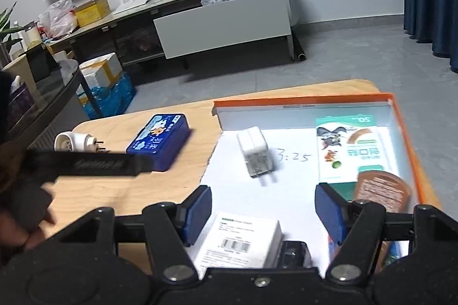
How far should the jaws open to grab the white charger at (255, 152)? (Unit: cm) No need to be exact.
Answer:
It measures about 3 cm.
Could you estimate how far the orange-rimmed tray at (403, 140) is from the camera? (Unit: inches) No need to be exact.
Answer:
10 in from the camera.
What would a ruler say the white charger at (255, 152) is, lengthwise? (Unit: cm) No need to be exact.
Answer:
It's 5 cm long.
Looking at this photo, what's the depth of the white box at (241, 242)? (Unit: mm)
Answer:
Around 217 mm.
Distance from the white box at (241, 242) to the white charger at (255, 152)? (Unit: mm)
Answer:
~100 mm
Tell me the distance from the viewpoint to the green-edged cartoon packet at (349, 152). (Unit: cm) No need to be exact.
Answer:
Somewhere near 27 cm.
